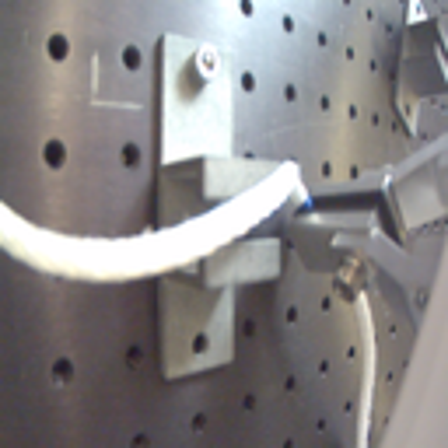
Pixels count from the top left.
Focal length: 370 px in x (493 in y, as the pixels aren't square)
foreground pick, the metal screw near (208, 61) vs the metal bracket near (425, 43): The metal screw.
